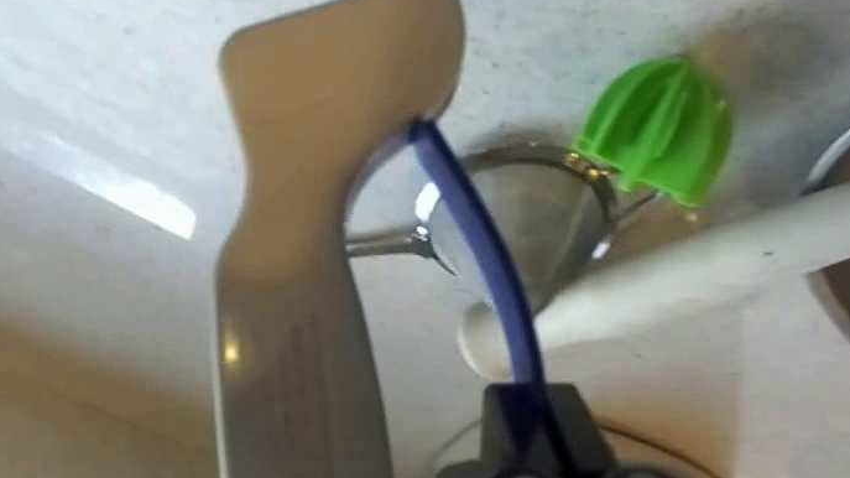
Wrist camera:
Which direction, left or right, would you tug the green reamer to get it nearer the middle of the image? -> left
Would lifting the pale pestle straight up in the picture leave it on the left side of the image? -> no
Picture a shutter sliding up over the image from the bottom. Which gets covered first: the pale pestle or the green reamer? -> the pale pestle
